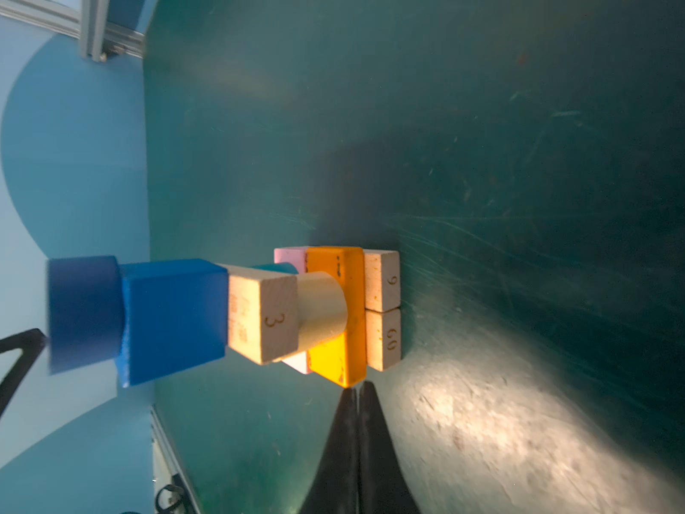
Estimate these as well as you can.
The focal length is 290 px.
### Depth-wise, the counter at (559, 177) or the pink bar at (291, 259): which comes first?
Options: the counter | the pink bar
the counter

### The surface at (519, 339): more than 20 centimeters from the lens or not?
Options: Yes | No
No

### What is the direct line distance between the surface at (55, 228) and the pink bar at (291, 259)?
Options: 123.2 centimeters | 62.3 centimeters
62.3 centimeters

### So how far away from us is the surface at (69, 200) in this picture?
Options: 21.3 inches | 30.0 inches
21.3 inches

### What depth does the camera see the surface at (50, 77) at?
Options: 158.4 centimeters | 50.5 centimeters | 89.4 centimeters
50.5 centimeters

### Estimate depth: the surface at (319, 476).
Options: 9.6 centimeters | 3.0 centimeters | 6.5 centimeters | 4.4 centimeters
6.5 centimeters

